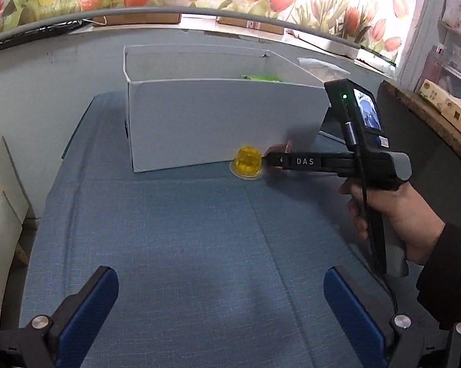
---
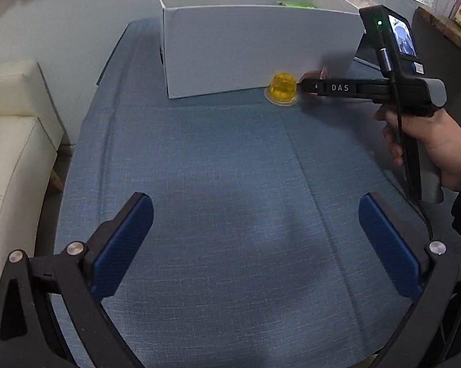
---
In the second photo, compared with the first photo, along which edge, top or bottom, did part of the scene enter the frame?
Bottom.
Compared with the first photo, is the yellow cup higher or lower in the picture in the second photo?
Higher.
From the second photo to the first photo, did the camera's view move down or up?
Up.
